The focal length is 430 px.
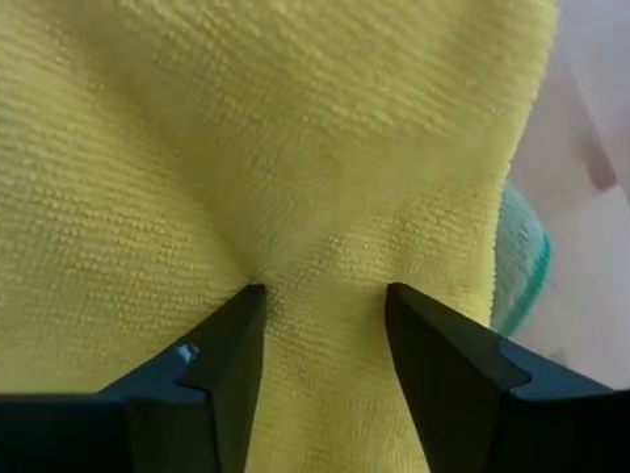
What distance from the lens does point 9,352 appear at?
10.7 cm

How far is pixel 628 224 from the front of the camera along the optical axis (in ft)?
0.513

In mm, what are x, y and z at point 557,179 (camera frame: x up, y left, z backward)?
(20, -84, -150)

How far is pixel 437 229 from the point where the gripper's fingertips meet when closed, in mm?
33

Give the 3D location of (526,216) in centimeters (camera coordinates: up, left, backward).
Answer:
(0.7, -7.1, -14.5)

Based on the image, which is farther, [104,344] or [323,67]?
[104,344]

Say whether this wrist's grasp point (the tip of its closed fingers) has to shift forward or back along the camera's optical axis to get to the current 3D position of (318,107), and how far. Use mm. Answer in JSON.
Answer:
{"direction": "back", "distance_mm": 19}

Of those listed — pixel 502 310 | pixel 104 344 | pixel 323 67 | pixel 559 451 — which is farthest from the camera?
pixel 502 310

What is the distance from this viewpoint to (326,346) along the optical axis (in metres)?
0.118

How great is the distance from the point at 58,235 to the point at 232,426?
0.064 meters

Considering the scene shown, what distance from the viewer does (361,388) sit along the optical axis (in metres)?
0.122

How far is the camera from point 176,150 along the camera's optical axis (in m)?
0.099

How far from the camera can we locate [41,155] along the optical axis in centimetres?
9.4

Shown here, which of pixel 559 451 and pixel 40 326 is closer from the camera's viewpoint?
pixel 559 451

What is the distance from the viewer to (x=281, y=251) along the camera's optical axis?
0.354ft

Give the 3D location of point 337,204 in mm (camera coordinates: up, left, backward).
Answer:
(8, -5, -104)

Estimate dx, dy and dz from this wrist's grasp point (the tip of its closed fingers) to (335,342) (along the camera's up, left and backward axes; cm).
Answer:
(-1.1, 0.0, -0.8)

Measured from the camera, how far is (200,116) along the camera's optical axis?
0.301 feet

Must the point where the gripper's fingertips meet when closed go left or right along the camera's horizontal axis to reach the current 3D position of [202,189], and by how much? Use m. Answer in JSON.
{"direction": "left", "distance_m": 0.033}

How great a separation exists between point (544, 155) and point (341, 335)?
0.095 m

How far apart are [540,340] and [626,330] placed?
34mm

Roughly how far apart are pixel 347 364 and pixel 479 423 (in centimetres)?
5.6

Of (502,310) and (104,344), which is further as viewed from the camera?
(502,310)

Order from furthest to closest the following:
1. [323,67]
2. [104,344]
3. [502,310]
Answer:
[502,310] > [104,344] > [323,67]

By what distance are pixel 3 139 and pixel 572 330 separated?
0.612ft

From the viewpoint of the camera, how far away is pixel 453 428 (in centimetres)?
7.5

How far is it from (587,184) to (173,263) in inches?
5.55
